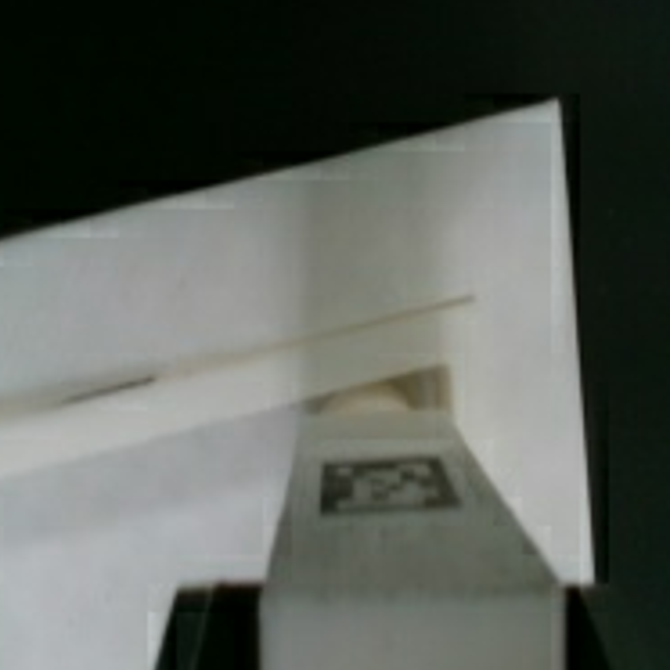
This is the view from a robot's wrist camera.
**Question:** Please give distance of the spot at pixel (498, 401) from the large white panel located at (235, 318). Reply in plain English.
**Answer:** Estimated: 0.056 meters.

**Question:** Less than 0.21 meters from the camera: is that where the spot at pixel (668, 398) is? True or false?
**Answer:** True.

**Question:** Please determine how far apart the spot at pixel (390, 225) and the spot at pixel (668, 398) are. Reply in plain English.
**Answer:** Around 0.081 meters, point to point.

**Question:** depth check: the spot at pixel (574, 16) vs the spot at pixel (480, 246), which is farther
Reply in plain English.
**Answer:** The more distant is the spot at pixel (574, 16).

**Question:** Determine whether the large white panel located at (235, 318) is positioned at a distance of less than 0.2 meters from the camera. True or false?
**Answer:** True.

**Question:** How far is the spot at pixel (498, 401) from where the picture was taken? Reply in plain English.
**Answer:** Depth: 0.118 meters.

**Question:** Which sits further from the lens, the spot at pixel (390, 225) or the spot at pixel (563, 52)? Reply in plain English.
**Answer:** The spot at pixel (563, 52), by depth.

